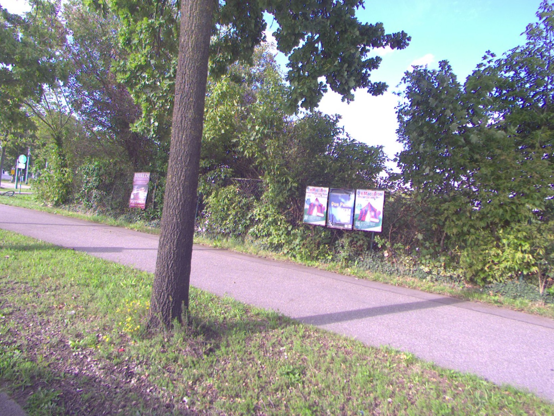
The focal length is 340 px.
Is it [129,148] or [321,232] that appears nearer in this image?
[321,232]

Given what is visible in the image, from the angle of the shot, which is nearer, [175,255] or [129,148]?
[175,255]

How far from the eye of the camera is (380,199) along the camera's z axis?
24.2 ft

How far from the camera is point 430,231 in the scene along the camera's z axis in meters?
8.38

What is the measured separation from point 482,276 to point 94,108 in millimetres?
12085

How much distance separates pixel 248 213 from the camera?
9216 millimetres

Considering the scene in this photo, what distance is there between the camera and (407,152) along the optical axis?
315 inches

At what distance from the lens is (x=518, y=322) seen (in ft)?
16.4

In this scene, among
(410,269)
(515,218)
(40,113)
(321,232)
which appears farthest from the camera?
(40,113)

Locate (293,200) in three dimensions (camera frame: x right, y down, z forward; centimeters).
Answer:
(49, -20, 1014)

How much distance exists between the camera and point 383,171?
26.9 feet

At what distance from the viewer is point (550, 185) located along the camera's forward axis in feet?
19.6

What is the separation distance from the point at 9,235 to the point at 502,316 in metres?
9.94

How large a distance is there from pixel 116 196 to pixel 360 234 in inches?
357

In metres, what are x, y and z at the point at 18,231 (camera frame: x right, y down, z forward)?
(-6.55, 0.56, 8.60)

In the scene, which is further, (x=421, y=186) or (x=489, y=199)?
(x=421, y=186)

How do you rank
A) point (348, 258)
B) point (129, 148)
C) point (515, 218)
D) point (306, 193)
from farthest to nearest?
point (129, 148) > point (306, 193) > point (348, 258) > point (515, 218)

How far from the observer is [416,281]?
676cm

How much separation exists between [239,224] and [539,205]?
6488 millimetres

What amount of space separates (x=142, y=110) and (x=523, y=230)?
22.2 ft

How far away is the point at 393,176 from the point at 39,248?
742 centimetres

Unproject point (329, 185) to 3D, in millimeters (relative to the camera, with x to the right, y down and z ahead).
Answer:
(1312, -543, 8502)

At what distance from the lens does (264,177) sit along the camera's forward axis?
1013cm
